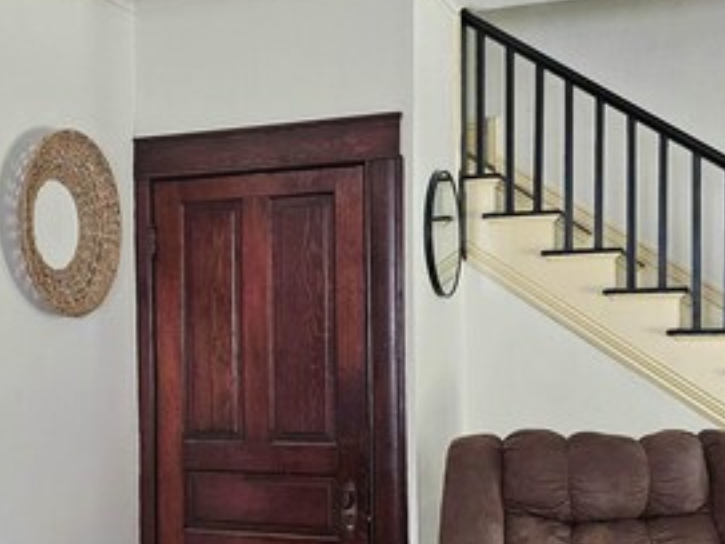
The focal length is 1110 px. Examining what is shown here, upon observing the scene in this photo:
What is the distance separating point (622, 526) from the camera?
3.30 m

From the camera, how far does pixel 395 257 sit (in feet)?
13.0

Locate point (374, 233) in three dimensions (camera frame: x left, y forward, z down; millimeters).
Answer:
(-37, 4001, -133)

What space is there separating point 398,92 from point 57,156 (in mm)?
1214

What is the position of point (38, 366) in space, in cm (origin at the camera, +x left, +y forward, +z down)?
(109, 365, 32)

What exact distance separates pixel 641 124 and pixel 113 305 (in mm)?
2403

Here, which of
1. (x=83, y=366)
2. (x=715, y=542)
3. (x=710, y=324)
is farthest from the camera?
(x=710, y=324)

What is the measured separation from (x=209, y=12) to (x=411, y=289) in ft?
4.34

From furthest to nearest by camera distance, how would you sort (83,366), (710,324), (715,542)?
1. (710,324)
2. (83,366)
3. (715,542)

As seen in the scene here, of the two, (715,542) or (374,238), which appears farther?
(374,238)

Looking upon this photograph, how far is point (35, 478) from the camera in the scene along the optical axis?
141 inches

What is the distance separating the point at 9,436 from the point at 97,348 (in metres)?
0.62

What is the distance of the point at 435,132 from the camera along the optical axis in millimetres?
4277

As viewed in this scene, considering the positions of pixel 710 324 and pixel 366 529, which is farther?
pixel 710 324

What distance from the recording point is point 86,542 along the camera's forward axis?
3.85 metres

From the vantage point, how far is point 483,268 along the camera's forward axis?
15.2 ft

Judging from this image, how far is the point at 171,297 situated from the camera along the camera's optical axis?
424 cm

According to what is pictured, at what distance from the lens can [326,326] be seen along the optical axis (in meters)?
4.04

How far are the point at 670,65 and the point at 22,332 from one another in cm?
331

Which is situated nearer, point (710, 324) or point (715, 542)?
point (715, 542)

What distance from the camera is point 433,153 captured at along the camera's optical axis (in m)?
4.22

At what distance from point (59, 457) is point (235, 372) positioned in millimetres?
754

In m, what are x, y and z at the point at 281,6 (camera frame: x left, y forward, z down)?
(0.31, 4.18, -0.97)
